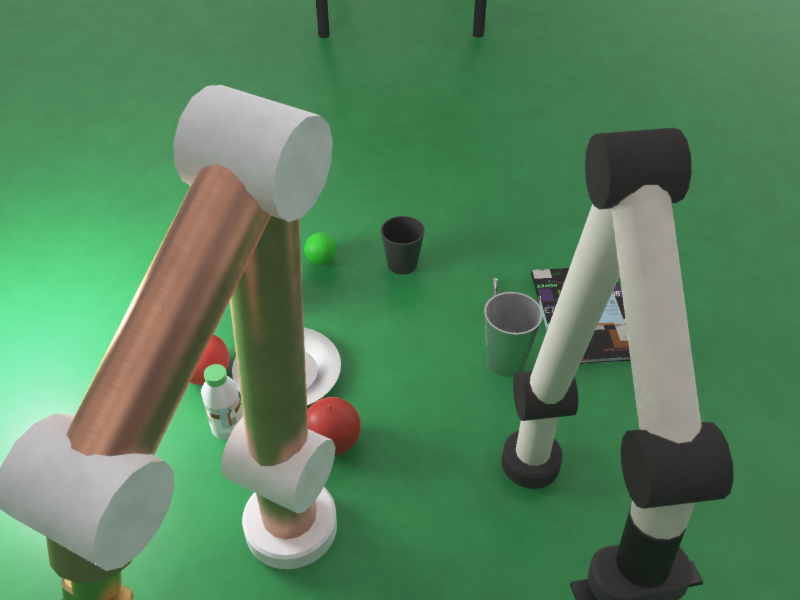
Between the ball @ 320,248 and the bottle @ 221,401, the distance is 0.38 metres.
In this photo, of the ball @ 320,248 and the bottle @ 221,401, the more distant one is the ball.
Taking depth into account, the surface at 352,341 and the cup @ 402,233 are 0.23 metres apart.
